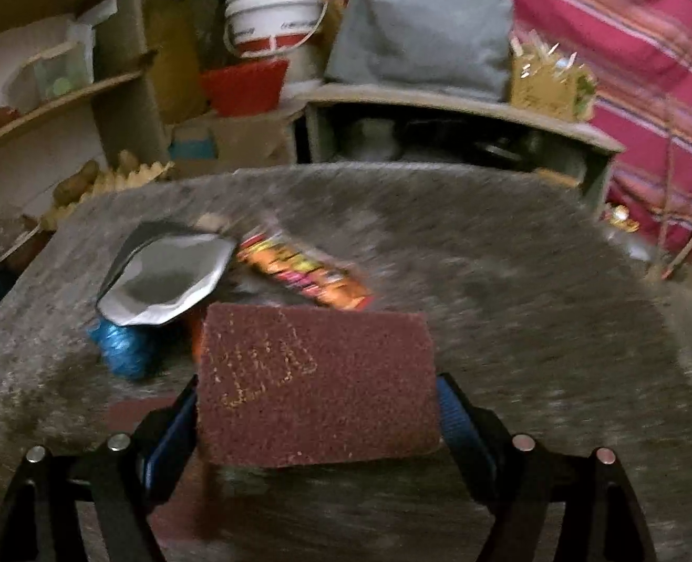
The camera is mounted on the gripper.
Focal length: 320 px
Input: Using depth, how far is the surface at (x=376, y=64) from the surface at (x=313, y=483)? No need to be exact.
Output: 87 cm
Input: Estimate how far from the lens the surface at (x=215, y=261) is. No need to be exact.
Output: 17 cm
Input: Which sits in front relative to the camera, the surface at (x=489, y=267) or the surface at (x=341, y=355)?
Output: the surface at (x=341, y=355)
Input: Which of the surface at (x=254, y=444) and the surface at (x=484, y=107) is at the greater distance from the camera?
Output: the surface at (x=484, y=107)
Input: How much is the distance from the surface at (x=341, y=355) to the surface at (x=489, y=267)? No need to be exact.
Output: 18 cm
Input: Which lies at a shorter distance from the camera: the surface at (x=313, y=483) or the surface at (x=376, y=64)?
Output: the surface at (x=313, y=483)
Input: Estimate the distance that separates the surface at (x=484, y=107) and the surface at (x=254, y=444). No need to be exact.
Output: 71 cm
